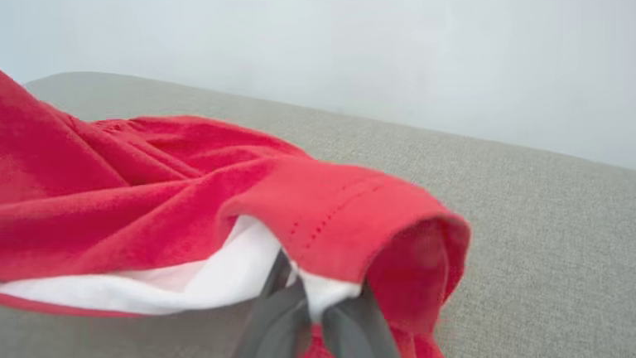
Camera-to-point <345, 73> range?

60.9 cm

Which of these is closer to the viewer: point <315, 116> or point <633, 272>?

point <633, 272>

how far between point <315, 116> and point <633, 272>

32.4 cm

